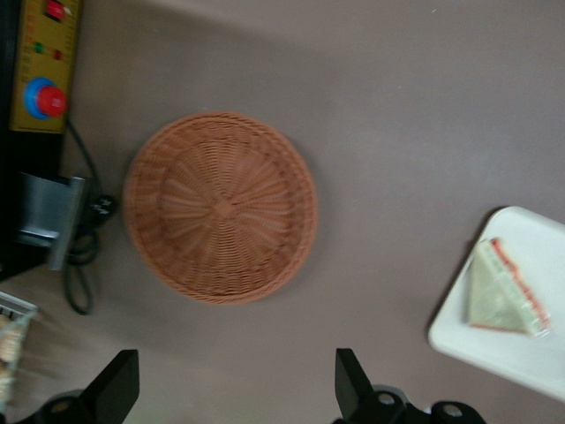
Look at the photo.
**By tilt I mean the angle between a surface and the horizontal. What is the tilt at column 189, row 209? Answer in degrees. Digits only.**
2

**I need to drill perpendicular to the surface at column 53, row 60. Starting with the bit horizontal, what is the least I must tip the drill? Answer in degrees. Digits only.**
1

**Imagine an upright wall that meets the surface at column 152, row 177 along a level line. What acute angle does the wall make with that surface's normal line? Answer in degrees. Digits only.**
46

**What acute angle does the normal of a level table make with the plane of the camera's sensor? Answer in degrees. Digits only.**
79

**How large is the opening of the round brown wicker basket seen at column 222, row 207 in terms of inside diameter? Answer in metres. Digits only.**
0.28

